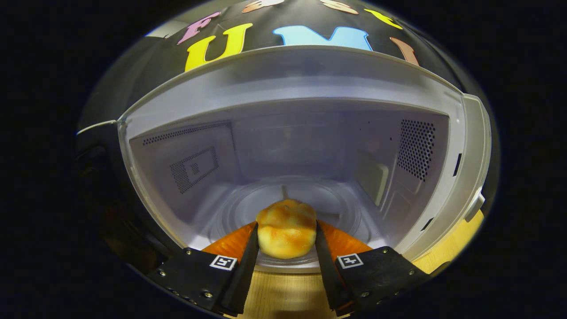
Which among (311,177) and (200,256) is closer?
(200,256)

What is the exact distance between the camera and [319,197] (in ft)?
0.815

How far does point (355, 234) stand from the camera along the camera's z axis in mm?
159

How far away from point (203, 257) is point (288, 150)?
0.266 meters

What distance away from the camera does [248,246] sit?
0.286ft

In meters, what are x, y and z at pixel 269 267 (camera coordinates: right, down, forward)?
(-0.020, 0.129, 0.120)

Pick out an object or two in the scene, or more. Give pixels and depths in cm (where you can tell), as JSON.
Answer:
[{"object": "round glass turntable", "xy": [330, 204]}, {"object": "light wooden table", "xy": [283, 292]}, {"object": "dark door", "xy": [95, 168]}, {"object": "golden-brown bun", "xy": [286, 228], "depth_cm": 10.5}, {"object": "white microwave", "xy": [292, 84]}]

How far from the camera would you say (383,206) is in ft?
0.492

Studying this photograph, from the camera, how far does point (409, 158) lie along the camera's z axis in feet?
0.338

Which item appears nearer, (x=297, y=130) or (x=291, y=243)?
(x=291, y=243)

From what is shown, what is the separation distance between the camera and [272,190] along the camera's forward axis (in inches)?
10.91

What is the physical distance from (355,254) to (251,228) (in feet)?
0.302

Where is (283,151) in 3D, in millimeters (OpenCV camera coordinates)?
(-9, -32, 301)

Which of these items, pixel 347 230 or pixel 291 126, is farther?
pixel 291 126

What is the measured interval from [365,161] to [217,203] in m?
0.261

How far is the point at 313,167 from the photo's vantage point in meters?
0.312

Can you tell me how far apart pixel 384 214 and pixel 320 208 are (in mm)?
103

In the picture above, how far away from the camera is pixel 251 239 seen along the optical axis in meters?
0.099
